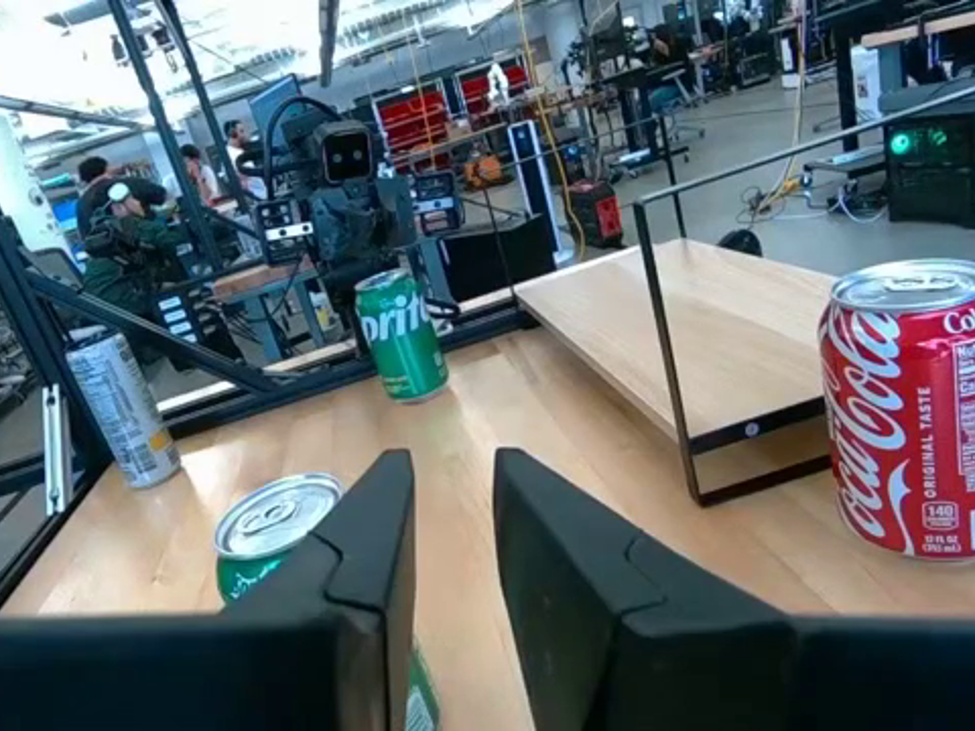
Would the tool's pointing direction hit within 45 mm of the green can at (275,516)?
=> No
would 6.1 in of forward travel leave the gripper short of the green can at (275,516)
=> No
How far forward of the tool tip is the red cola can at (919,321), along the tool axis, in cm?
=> The red cola can at (919,321) is 13.9 cm ahead.
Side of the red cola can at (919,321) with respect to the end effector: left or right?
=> Right, judging by the image.
